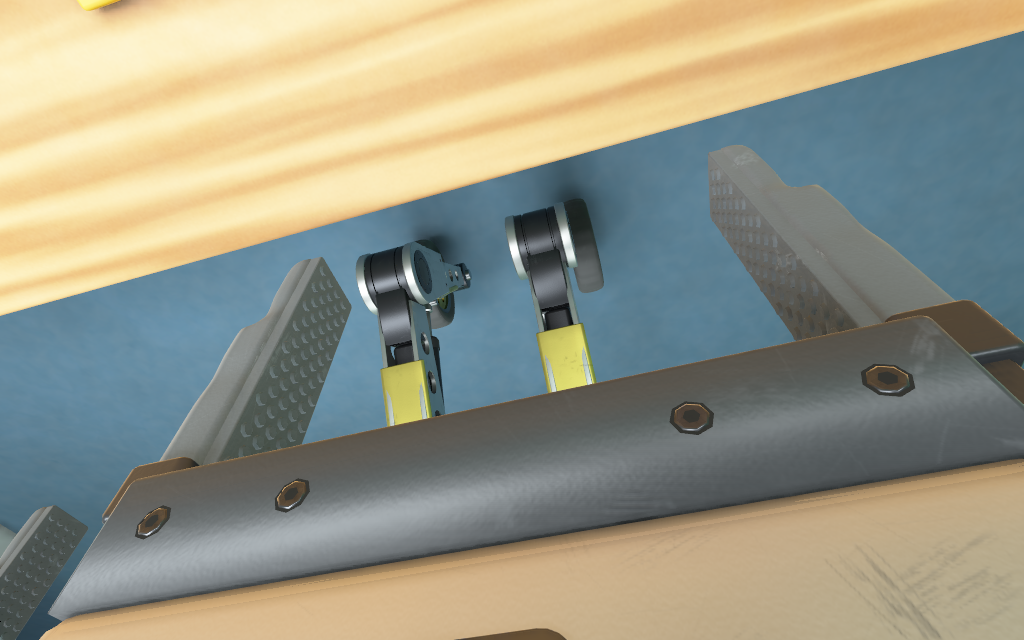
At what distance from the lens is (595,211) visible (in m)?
1.224

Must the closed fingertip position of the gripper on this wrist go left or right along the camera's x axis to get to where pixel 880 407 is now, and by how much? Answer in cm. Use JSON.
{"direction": "right", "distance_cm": 3.8}

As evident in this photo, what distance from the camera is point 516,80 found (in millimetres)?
350

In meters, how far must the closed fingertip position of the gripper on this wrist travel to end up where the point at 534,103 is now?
0.244

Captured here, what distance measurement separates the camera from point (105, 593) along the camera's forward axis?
0.063m

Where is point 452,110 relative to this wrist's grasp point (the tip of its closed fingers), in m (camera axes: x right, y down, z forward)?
(-0.042, -0.122, 0.210)

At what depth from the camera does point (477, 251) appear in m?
1.283

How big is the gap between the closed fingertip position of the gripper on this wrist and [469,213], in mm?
1097

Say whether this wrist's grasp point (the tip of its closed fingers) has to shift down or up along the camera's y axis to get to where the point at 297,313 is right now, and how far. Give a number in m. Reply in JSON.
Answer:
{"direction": "down", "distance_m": 0.023}

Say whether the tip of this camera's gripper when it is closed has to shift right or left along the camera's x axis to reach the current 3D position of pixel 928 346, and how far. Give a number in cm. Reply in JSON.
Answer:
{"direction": "right", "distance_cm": 4.6}

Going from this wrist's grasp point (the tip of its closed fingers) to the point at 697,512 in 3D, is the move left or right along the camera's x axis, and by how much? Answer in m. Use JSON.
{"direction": "right", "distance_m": 0.018}

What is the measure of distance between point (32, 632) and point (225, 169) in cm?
349.6

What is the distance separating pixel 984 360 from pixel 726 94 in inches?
13.51

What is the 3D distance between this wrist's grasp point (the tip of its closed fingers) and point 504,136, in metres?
0.247

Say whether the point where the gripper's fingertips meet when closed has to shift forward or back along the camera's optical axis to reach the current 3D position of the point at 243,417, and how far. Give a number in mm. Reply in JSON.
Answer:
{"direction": "back", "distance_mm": 46}

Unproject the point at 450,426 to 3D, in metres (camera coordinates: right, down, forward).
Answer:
(-0.008, 0.014, 0.068)

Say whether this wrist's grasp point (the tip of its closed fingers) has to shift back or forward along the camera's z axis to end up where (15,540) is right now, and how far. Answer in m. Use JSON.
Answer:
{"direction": "forward", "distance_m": 0.061}

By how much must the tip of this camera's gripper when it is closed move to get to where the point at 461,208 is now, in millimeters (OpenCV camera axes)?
(-118, -236, 1060)

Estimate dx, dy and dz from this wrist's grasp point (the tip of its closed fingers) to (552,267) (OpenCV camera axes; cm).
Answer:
(5.8, -5.1, 59.3)

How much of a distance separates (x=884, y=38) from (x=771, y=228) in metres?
0.345
